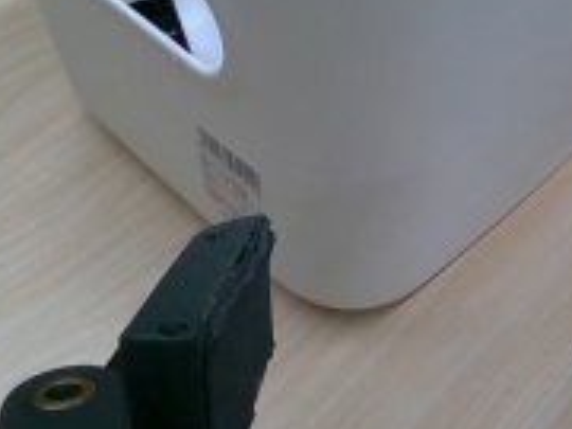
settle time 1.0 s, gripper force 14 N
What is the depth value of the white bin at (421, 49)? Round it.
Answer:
approx. 5 inches
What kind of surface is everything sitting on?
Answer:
Light wood-grain surface
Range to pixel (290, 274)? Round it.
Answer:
approx. 8 inches
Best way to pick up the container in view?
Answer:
Grip it by the handle cutout
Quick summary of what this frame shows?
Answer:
A dark gripper finger is close to a white container with a barcode sticker and a cutout in its side, on a pale wood-look surface.
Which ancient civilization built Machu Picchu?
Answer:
Machu Picchu was built by the Inca.
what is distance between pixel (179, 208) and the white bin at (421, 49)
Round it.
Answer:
approx. 6 inches
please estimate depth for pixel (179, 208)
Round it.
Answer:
approx. 10 inches
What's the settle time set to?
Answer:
The settle time is set to 1.0 s.
